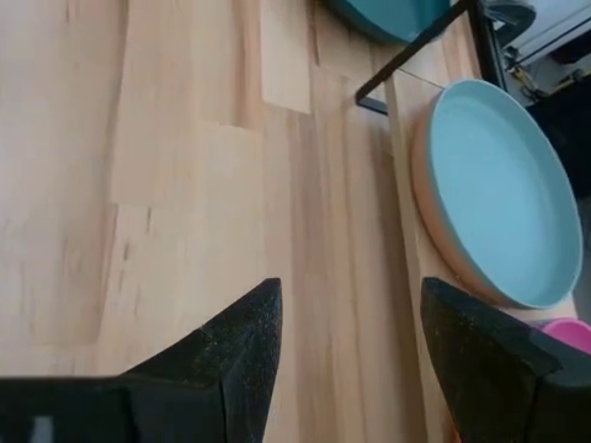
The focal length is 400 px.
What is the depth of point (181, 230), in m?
0.230
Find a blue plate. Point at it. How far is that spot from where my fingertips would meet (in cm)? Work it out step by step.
Where the fingertips would meet: at (358, 291), depth ≈ 10.9 cm
Blue plate: at (500, 185), depth ≈ 32.2 cm
Ahead = object depth - fingertip depth = 32.2 - 10.9 = 21.3 cm
Right of the fingertips ≈ 13.6 cm
Down from the fingertips ≈ -4.9 cm
Distance = √(ahead² + right² + down²) = √(21.3² + 13.6² + (-4.9)²) = 25.7 cm
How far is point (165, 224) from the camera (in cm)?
22.6
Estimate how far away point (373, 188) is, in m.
0.325
